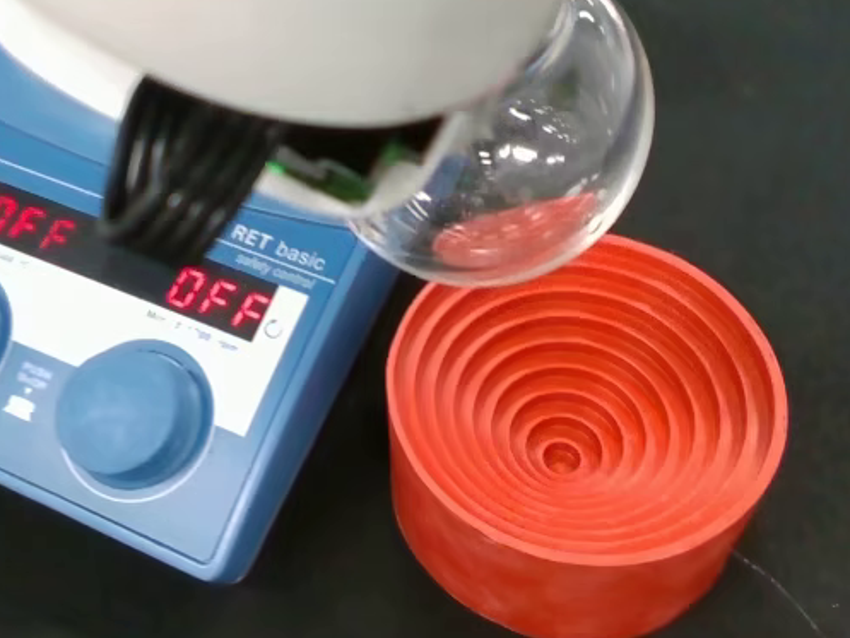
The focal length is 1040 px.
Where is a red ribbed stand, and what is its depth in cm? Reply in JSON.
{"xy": [590, 413], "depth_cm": 28.5}
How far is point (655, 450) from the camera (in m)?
0.267
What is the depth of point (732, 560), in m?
0.275
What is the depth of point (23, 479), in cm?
26.8
